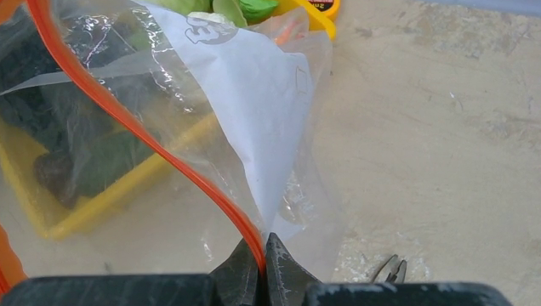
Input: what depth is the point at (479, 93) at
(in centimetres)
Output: 44.0 centimetres from the camera.
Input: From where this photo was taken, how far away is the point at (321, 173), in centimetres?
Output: The camera is 41.1 centimetres from the point at (321, 173).
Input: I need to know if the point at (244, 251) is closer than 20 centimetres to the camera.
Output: yes
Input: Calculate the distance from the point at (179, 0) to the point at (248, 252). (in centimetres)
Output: Just about 37.7 centimetres.
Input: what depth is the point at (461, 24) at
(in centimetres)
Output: 48.1 centimetres from the camera.
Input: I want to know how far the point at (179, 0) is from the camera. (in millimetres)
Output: That's 414 millimetres.
